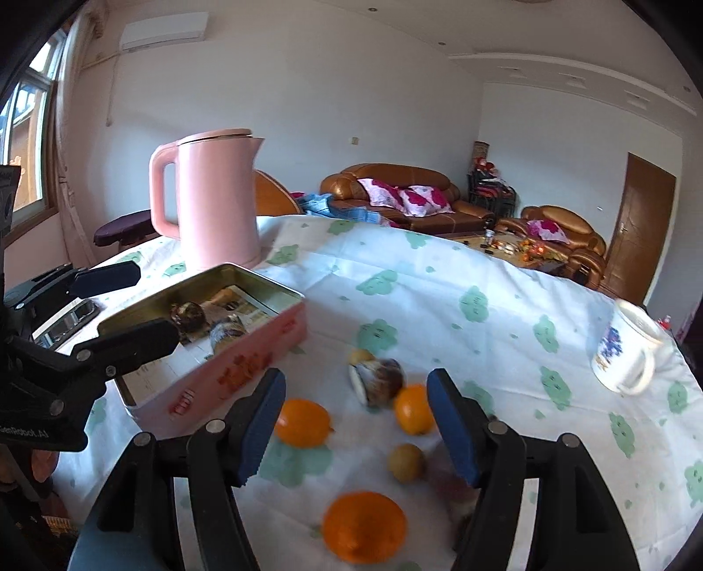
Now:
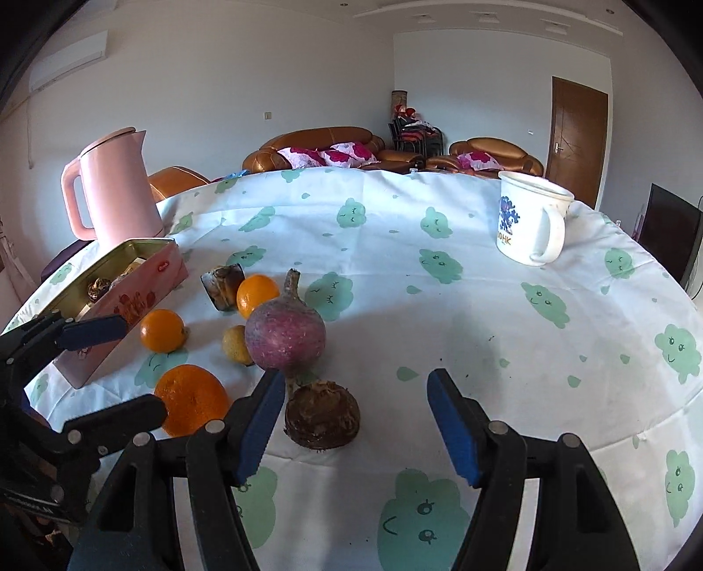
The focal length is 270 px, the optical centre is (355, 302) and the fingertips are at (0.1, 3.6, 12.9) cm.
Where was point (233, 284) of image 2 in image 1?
[391, 387]
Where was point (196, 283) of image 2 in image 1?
[322, 354]
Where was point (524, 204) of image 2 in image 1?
[629, 342]
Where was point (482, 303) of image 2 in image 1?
[584, 433]
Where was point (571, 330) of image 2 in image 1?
[634, 460]
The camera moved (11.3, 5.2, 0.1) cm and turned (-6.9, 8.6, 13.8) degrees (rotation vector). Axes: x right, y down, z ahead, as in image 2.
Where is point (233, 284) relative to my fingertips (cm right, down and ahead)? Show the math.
Same point in image 1: (391, 387)
Lens distortion: too large to triangulate
Depth by eye ≈ 21.0 cm
Right of the camera ≈ -10.2 cm
Down from the camera ≈ -1.5 cm
Offset = (right, down, depth) - fingertips = (-10.2, -1.5, 21.0) - (0.1, 3.6, 12.9) = (-10.3, -5.1, 8.1) cm
Between the fingers? no
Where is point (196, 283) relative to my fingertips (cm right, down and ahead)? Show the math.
Same point in image 1: (322, 354)
Lens distortion: too large to triangulate
Depth by eye ≈ 26.3 cm
Right of the camera ≈ -17.7 cm
Down from the camera ≈ -2.2 cm
Offset = (right, down, depth) - fingertips = (-17.7, -2.2, 26.3) - (0.1, 3.6, 12.9) = (-17.8, -5.8, 13.4) cm
Between the fingers? no
